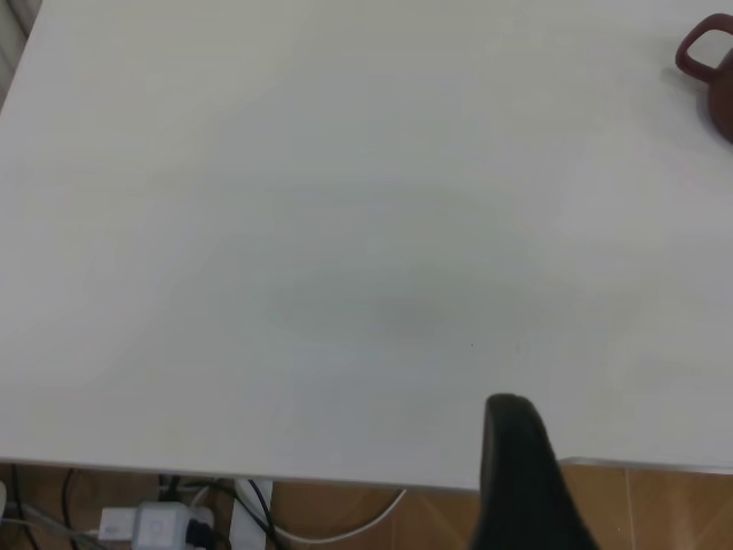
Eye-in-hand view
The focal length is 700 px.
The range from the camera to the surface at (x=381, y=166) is 550 mm.
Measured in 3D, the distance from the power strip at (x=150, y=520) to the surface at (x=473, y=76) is 856 mm.
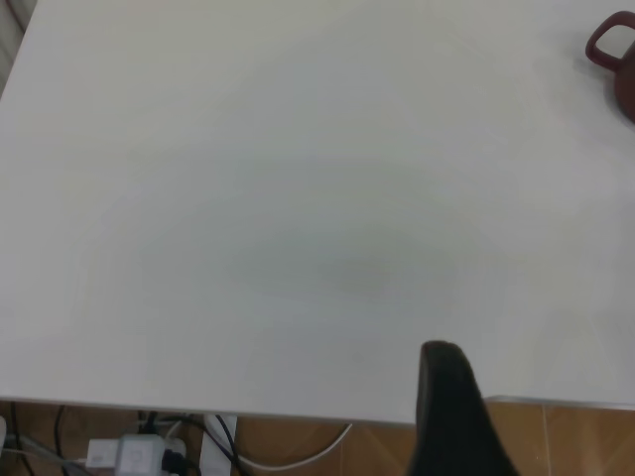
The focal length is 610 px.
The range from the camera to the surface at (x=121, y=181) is 533 mm.
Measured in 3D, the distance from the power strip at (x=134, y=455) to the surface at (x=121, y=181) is 722 mm.
